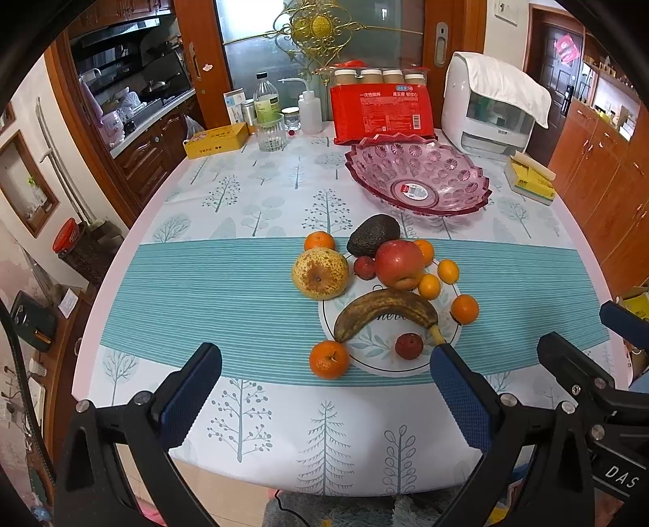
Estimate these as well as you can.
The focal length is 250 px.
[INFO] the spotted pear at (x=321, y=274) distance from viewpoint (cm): 30
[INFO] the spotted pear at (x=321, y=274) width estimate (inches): 3
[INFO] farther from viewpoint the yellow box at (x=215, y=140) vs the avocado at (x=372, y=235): yellow box
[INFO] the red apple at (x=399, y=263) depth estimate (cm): 29
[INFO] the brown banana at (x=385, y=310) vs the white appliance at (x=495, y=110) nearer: brown banana
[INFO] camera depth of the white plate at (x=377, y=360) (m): 0.28
